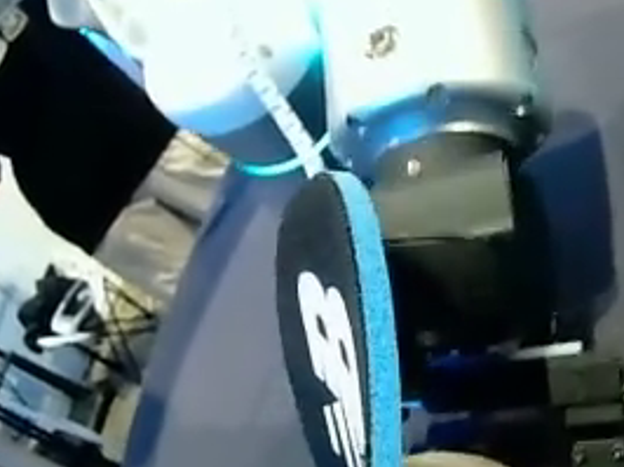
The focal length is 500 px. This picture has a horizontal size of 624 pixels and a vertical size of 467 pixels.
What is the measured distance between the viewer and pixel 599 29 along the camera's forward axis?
38.5cm

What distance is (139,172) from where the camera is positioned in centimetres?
103.1

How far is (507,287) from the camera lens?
14.7cm

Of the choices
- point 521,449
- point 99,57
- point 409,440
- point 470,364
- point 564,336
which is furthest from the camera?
point 99,57

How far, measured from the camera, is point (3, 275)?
8.192 ft

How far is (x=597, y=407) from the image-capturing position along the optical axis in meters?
0.135

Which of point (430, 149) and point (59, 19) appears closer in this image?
point (430, 149)

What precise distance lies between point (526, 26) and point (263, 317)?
0.326 metres

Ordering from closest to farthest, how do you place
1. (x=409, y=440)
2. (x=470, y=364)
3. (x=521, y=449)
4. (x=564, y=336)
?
(x=470, y=364) < (x=521, y=449) < (x=564, y=336) < (x=409, y=440)

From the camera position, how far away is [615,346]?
213 millimetres

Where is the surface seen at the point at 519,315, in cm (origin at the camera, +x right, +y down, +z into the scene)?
(6.8, 2.6, 15.1)

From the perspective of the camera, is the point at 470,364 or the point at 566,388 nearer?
the point at 566,388

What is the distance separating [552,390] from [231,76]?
20.1 centimetres

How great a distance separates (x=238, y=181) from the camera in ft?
2.211

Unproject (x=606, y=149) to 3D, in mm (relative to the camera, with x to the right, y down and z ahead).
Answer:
(200, -66, 296)

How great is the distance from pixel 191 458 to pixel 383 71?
347 mm

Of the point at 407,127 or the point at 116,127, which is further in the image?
the point at 116,127

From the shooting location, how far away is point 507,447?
0.218 meters

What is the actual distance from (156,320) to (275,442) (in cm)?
225.5

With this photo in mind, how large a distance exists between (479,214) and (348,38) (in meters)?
0.095

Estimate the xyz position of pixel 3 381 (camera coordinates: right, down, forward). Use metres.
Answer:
(-1.777, 0.739, 2.311)

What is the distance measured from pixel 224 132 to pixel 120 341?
236.5 centimetres

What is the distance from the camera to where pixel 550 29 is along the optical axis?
435 millimetres
